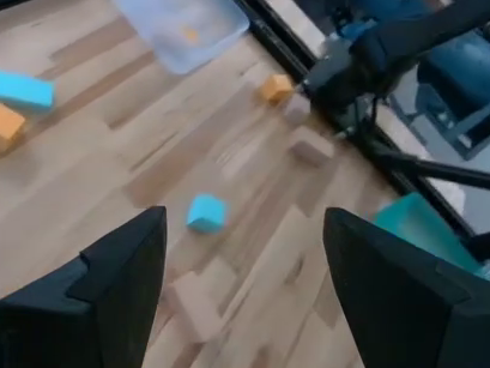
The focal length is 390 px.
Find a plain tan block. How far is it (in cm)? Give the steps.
Position in the image: (194, 306)
Opposite edges: (177, 280), (212, 337)
Size in the image = √((212 - 177)² + (337 - 280)²) = 67 px
Real size ≈ 6.3 cm
Distance = focal length × real size / size in the image = 390 × 6.3 / 67 = 36.7 cm
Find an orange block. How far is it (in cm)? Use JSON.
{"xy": [0, 124], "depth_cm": 34.8}
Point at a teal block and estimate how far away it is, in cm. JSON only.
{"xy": [18, 90], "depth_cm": 38.6}
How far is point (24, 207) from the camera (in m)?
0.357
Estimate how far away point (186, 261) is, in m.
0.418
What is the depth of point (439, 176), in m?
0.630
